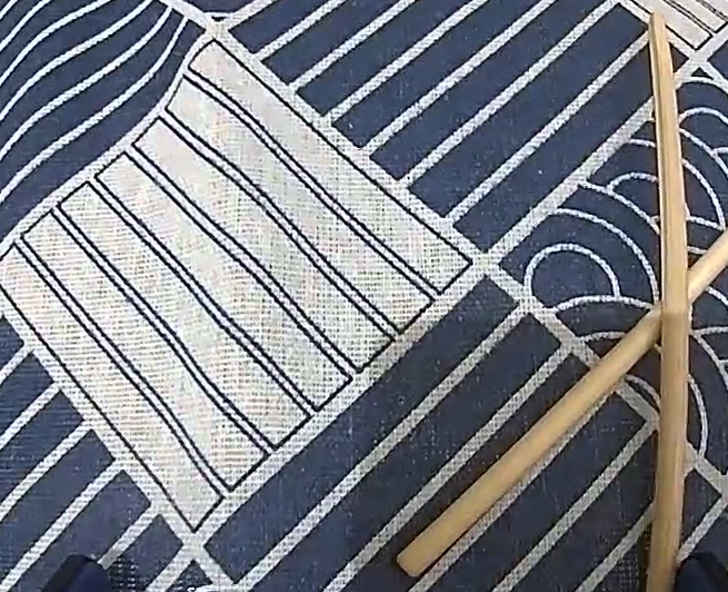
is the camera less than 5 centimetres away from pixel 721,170 no
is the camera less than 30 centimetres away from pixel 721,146 yes
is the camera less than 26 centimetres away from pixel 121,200 yes
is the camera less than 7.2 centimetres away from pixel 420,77 no
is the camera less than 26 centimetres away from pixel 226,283 yes
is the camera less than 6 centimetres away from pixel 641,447 no
